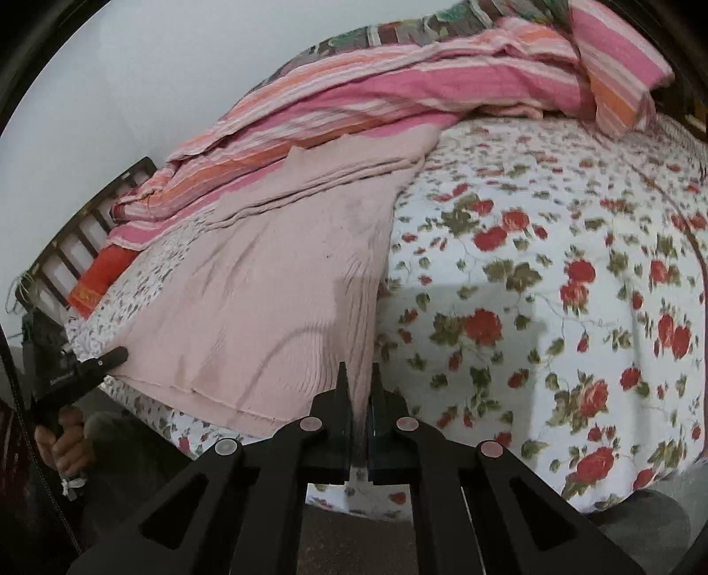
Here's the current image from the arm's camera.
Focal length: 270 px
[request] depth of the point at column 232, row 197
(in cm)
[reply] 43.5
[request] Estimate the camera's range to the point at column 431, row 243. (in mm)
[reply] 172
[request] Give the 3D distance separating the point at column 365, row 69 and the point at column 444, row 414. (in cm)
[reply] 55.8
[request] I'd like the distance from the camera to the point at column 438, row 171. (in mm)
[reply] 254
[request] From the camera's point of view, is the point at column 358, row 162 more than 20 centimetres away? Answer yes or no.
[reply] yes
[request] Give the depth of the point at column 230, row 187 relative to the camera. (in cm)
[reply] 60.1
